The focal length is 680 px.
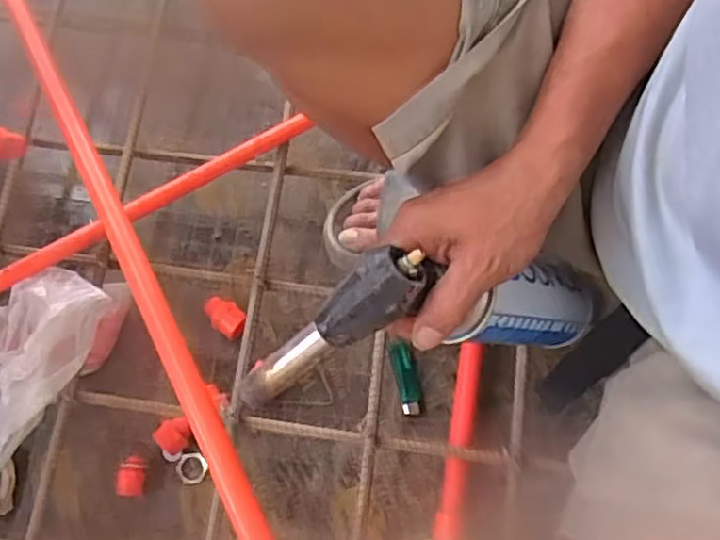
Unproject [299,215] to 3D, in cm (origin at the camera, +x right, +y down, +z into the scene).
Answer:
(-7.6, -6.8, 84.2)

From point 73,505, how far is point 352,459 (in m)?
0.310

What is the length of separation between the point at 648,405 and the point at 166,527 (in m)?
0.521

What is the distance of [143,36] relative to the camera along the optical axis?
0.937m

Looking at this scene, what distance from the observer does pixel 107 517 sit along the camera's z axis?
725 millimetres

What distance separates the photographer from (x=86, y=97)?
3.106 feet

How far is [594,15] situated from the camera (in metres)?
0.394

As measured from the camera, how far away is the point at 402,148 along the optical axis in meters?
0.440

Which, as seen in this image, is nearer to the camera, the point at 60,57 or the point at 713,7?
the point at 713,7

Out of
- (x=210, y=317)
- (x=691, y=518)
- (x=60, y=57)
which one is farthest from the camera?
(x=60, y=57)

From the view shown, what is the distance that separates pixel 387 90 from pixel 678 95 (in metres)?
0.159

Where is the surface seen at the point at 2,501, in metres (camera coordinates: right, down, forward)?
(-0.384, 0.249, 0.712)

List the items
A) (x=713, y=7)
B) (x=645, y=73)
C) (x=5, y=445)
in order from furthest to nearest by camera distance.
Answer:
(x=5, y=445) > (x=645, y=73) > (x=713, y=7)

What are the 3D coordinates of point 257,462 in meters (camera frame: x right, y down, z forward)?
(-0.113, 0.212, 0.744)

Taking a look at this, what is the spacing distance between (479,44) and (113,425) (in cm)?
58.4

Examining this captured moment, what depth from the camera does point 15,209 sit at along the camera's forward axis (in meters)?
0.834

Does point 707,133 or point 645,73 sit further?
point 645,73

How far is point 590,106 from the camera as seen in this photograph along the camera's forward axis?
1.298 ft

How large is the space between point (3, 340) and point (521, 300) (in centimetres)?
53.8

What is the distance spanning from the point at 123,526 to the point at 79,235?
32.0 cm

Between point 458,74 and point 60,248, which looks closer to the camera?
point 458,74

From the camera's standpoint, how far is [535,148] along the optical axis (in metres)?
0.404

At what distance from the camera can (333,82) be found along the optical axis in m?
0.400
